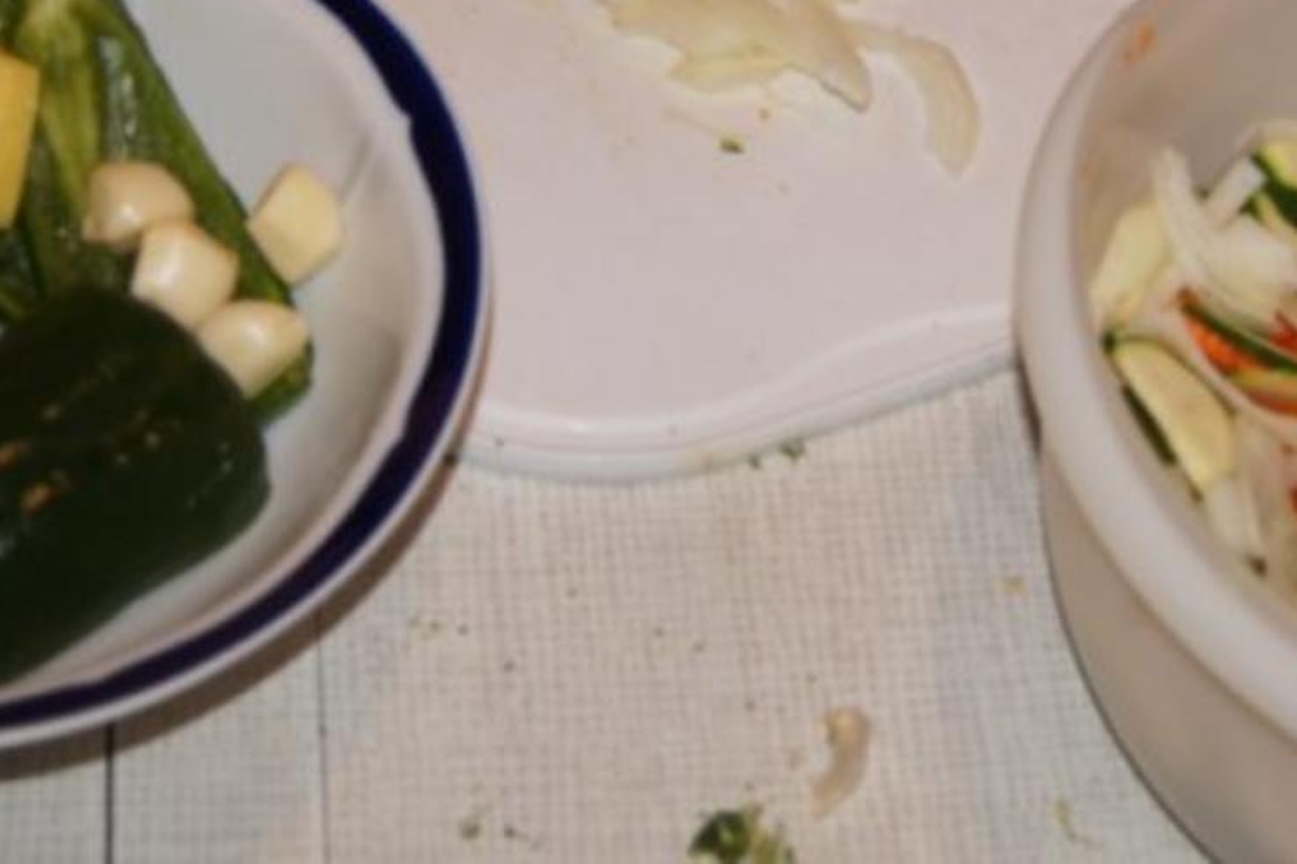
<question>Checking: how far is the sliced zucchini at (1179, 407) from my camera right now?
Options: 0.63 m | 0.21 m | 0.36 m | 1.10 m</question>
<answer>1.10 m</answer>
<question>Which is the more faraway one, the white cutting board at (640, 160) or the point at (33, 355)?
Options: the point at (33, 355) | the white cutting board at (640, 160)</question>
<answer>the white cutting board at (640, 160)</answer>
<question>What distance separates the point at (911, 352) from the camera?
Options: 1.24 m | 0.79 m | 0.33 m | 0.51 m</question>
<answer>1.24 m</answer>
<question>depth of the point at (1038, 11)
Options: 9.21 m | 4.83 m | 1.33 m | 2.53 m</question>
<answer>1.33 m</answer>
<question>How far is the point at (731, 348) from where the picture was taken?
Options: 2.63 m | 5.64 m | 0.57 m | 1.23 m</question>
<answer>1.23 m</answer>
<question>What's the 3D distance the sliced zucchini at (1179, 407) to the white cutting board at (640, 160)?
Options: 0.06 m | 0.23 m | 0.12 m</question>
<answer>0.23 m</answer>
